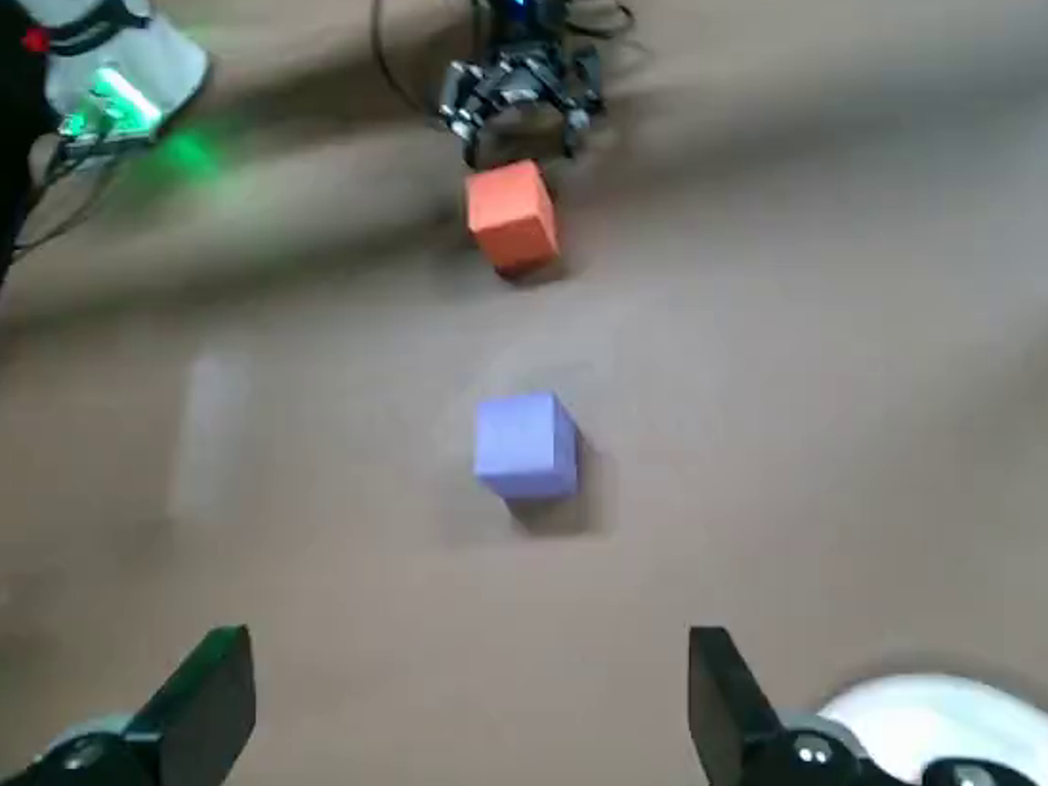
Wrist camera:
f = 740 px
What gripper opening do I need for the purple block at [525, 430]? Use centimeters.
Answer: I'd say 7.5 centimeters.
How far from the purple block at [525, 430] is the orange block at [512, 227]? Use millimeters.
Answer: Looks like 189 millimeters.
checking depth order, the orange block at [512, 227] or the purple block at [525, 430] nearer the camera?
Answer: That would be the purple block.
